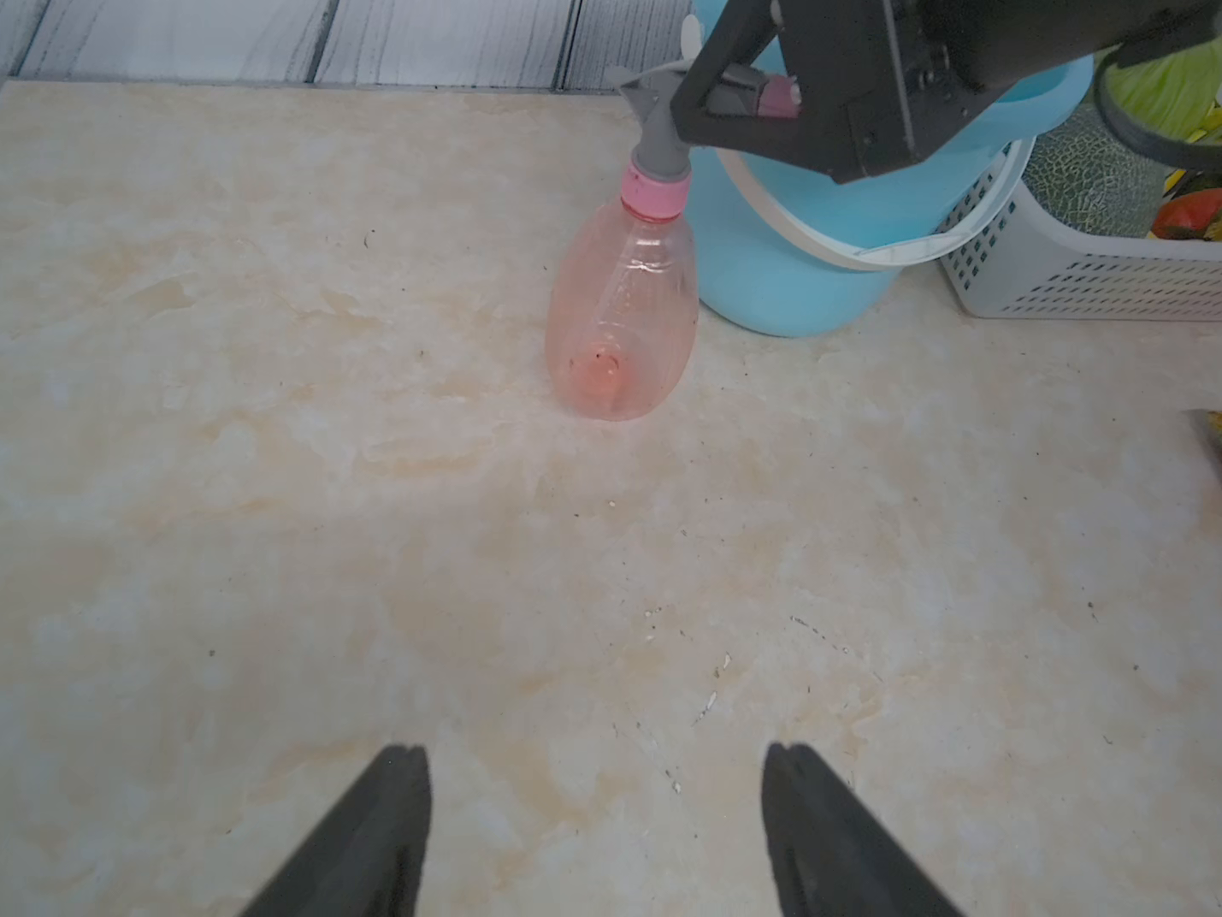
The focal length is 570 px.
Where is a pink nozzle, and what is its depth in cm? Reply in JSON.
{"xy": [654, 198], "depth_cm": 24.1}
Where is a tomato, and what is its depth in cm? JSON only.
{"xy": [1189, 213], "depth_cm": 44.4}
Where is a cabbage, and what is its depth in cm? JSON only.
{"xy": [1167, 88], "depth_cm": 39.4}
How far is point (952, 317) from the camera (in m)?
0.45
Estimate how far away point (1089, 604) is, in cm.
34.9
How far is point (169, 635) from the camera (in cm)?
27.6
